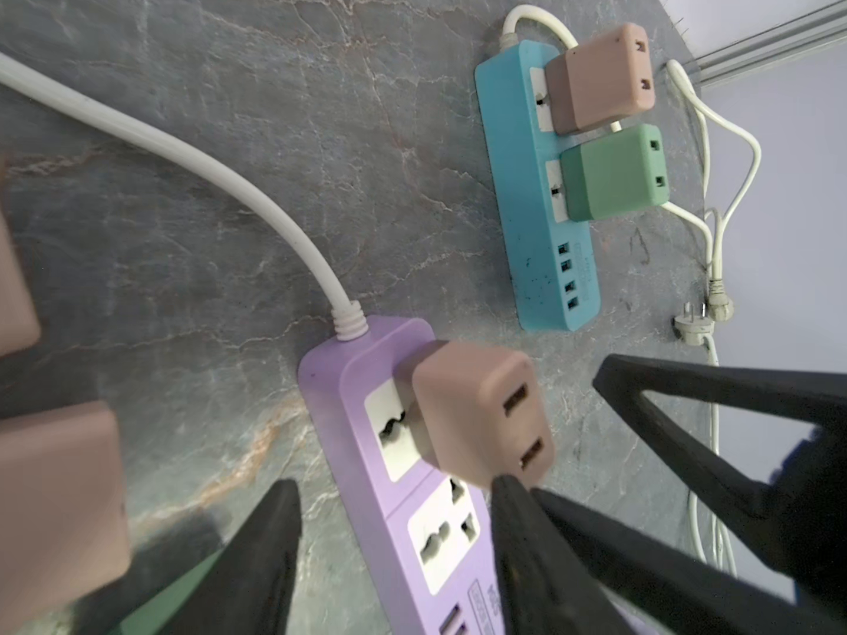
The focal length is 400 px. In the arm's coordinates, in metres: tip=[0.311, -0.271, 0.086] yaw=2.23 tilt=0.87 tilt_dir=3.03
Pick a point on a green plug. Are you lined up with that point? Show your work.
Green plug: at (615, 177)
Going straight down, the gripper lands at: (261, 439)
Error right in the picture ~ 0.164 m
Error up in the picture ~ 0.114 m
Picture right, in the arm's axes = (cos(yaw), sin(yaw)) = (cos(2.23), sin(2.23)) = (-0.612, 0.790)
Picture up, in the arm's axes = (-sin(yaw), cos(yaw)) = (-0.790, -0.612)
Move = error right * picture right + error up * picture up = 0.164 * (-0.612, 0.790) + 0.114 * (-0.790, -0.612) = (-0.190, 0.060) m
Goal = tip + move = (0.311, -0.271) + (-0.190, 0.060) = (0.121, -0.211) m
Length of the move = sqrt((-0.190)**2 + 0.060**2) = 0.199 m
Lined up (within 0.02 m)? 0.199 >= 0.02, so no
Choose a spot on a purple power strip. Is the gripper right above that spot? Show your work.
Purple power strip: at (343, 371)
Going straight down, the gripper lands at: (261, 439)
Error right in the picture ~ 0.015 m
Error up in the picture ~ 0.025 m
Picture right, in the arm's axes = (cos(yaw), sin(yaw)) = (cos(2.23), sin(2.23)) = (-0.612, 0.790)
Picture up, in the arm's axes = (-sin(yaw), cos(yaw)) = (-0.790, -0.612)
Move = error right * picture right + error up * picture up = 0.015 * (-0.612, 0.790) + 0.025 * (-0.790, -0.612) = (-0.029, -0.003) m
Goal = tip + move = (0.311, -0.271) + (-0.029, -0.003) = (0.282, -0.274) m
Length of the move = sqrt((-0.029)**2 + (-0.003)**2) = 0.029 m
Lined up (within 0.02 m)? 0.029 >= 0.02, so no
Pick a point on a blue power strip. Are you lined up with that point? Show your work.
Blue power strip: at (552, 265)
Going straight down, the gripper lands at: (261, 439)
Error right in the picture ~ 0.156 m
Error up in the picture ~ 0.072 m
Picture right, in the arm's axes = (cos(yaw), sin(yaw)) = (cos(2.23), sin(2.23)) = (-0.612, 0.790)
Picture up, in the arm's axes = (-sin(yaw), cos(yaw)) = (-0.790, -0.612)
Move = error right * picture right + error up * picture up = 0.156 * (-0.612, 0.790) + 0.072 * (-0.790, -0.612) = (-0.152, 0.079) m
Goal = tip + move = (0.311, -0.271) + (-0.152, 0.079) = (0.159, -0.192) m
Length of the move = sqrt((-0.152)**2 + 0.079**2) = 0.171 m
Lined up (within 0.02 m)? 0.171 >= 0.02, so no
